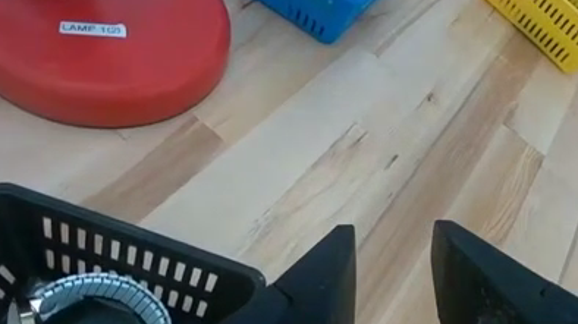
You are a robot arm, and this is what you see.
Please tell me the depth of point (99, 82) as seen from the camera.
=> Approximately 26.6 centimetres.
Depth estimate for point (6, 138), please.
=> Approximately 26.7 centimetres.
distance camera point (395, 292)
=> Approximately 26.7 centimetres.
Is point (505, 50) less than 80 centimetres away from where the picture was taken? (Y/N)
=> Y.
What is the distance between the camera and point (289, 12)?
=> Approximately 36.0 centimetres.
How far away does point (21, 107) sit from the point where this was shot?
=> Approximately 27.5 centimetres.
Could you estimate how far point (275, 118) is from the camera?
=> Approximately 31.5 centimetres.
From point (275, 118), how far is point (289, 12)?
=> Approximately 9.6 centimetres.
